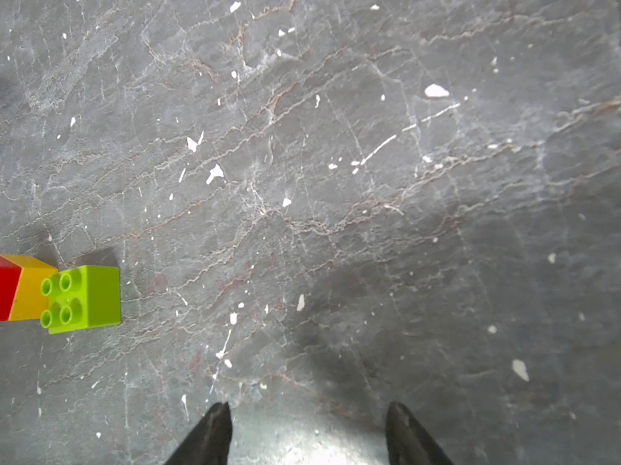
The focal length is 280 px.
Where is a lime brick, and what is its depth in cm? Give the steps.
Location: (82, 291)
Endpoints: (75, 268), (84, 328)
Apparent size = √((84 − 75)² + (328 − 268)²) = 61 px
Physical size ≈ 3.1 cm
Distance = focal length × physical size / apparent size = 280 × 3.1 / 61 = 14.2 cm
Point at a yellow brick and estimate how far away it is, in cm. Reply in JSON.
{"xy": [28, 307], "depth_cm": 18.0}
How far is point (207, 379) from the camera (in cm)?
14.3
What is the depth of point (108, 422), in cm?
16.2
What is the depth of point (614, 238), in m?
0.095
